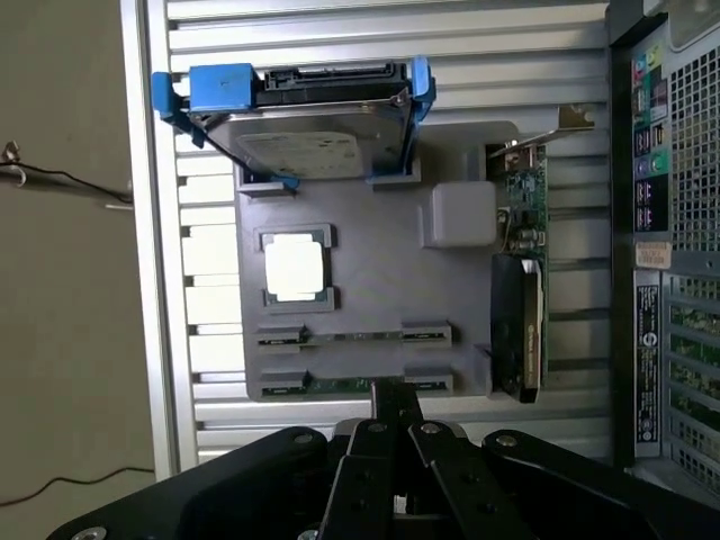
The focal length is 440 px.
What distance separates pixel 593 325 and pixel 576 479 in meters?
0.296

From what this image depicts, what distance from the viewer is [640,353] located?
0.329 metres

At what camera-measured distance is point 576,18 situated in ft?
1.099

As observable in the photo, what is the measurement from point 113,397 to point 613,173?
1.443 m

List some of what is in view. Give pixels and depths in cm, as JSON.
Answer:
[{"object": "grey parts holder", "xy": [371, 281], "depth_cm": 34.1}, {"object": "silver hard drive", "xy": [315, 152], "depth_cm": 25.2}, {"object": "square processor", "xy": [295, 268], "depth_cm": 32.8}, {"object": "ram", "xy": [335, 385], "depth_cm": 33.3}, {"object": "upright expansion card", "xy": [520, 293], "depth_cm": 26.5}]

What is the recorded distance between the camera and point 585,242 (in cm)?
34.4

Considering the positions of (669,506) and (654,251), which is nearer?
(669,506)

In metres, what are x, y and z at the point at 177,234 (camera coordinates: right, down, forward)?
(-0.146, -0.033, 0.354)

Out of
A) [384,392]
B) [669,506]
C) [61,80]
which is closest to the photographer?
[669,506]

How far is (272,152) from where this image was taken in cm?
24.8

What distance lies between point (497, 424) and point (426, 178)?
0.204 meters

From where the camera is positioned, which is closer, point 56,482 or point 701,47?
point 701,47

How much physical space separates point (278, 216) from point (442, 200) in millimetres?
175

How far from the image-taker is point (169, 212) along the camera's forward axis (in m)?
0.354

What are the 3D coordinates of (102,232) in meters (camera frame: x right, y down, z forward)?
(-0.752, -0.126, 1.289)

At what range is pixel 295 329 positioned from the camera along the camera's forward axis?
1.095 ft

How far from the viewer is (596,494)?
0.274ft

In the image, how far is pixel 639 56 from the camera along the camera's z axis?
30.7 cm
